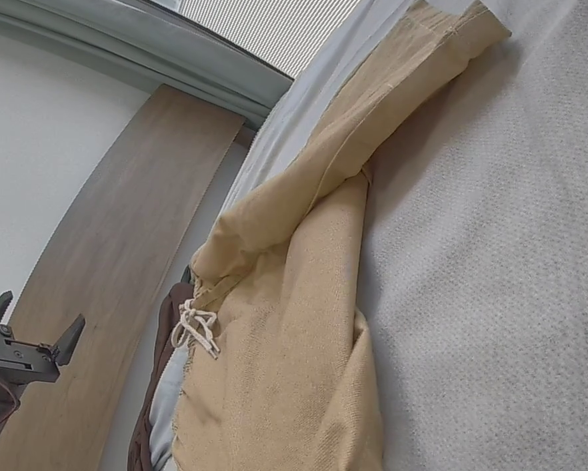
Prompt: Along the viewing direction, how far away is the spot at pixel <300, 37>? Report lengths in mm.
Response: That's 1240 millimetres.

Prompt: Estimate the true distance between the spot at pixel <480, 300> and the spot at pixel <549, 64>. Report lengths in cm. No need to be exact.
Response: Somewhere around 10 centimetres.

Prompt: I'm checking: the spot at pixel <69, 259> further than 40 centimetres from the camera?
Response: yes

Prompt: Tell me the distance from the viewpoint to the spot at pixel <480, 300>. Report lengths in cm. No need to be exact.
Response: Depth: 9 centimetres.

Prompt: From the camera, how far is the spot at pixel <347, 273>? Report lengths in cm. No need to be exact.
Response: It's 15 centimetres away.

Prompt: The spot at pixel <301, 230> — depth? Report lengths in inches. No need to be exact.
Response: Approximately 8 inches.

